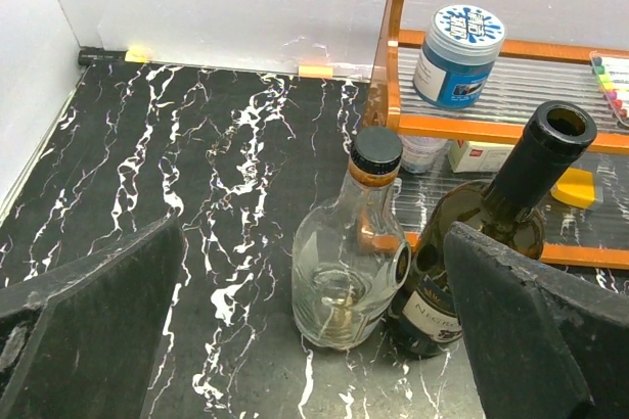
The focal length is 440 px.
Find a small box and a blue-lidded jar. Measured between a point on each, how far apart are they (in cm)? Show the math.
Small box: at (474, 155), depth: about 50.6 cm
Blue-lidded jar: at (464, 36), depth: about 36.0 cm
Difference across the image: about 10.8 cm
Depth difference = 50.6 - 36.0 = 14.6 cm
Total distance = sqrt(difference across the image^2 + depth difference^2) = sqrt(10.8^2 + 14.6^2) = 18.2 cm
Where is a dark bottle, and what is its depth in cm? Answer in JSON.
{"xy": [492, 204], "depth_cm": 25.9}
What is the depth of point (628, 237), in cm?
51.4
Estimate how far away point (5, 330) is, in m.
0.07
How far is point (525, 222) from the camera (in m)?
0.26
